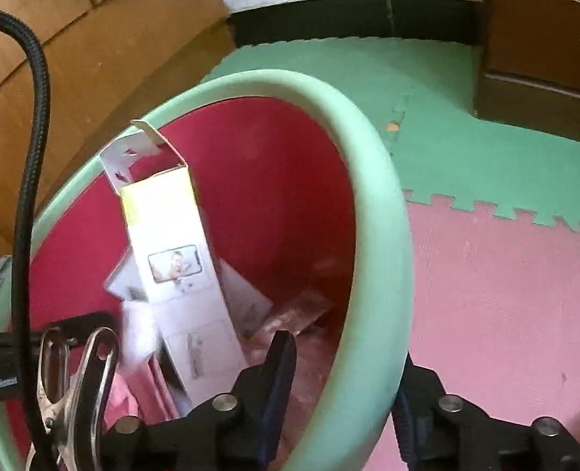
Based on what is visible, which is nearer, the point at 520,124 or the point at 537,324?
the point at 537,324

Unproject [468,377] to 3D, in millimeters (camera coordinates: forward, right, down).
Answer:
(263, 169, 138)

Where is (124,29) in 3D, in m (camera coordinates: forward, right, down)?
(0.534, -0.365, -0.431)

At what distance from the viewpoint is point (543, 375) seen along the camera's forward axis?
0.234m

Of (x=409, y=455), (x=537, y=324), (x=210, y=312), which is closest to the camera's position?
(x=409, y=455)

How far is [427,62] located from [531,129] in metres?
0.288

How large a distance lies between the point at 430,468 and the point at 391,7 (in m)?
0.874

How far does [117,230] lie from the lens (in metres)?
0.230

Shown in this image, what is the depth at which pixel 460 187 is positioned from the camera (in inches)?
15.38

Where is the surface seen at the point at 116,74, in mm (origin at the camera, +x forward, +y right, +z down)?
(559, -371, -333)

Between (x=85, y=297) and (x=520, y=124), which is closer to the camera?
(x=85, y=297)

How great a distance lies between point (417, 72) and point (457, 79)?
8.4 centimetres

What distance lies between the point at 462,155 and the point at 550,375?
32.1cm

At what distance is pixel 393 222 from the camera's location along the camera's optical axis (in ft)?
0.320

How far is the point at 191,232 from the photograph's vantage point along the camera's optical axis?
0.611 feet

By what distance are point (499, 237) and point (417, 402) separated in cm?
34.2

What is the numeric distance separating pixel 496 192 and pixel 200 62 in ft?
2.601

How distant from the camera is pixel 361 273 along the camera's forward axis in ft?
0.299

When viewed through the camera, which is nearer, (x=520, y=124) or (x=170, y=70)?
(x=520, y=124)

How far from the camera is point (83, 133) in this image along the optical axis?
1.739 feet

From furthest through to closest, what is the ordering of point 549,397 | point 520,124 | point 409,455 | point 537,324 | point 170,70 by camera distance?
point 170,70 → point 520,124 → point 537,324 → point 549,397 → point 409,455

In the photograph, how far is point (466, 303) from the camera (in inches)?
12.00

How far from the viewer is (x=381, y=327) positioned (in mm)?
82
